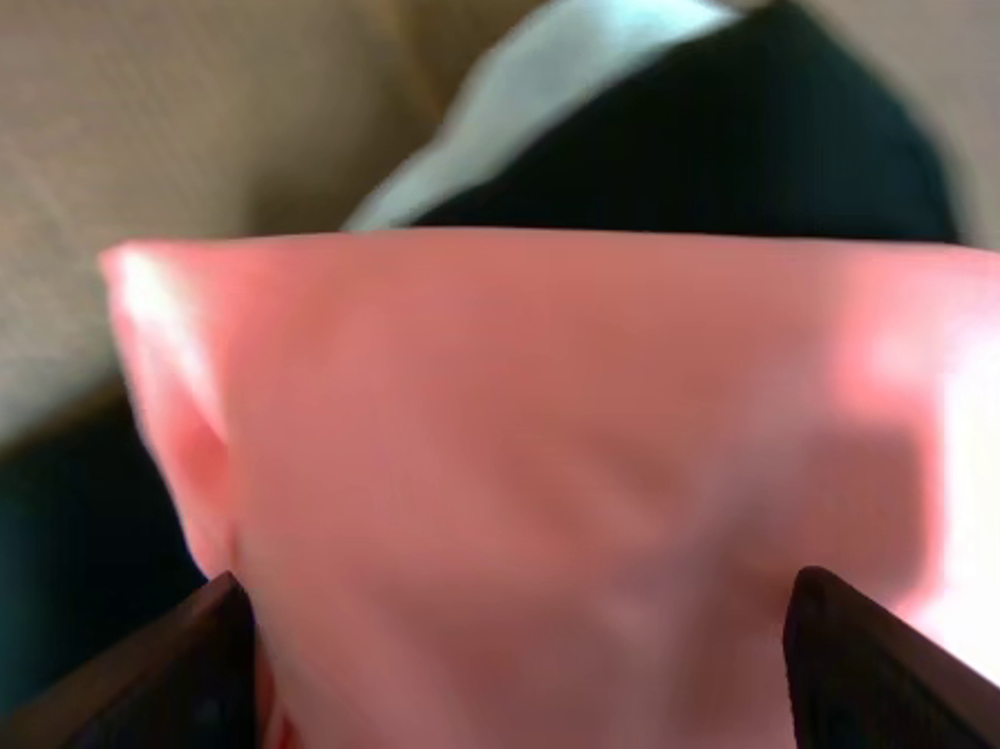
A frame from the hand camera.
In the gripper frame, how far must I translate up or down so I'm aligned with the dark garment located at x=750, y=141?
up by 4.6cm

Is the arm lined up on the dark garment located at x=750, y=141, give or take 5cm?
no

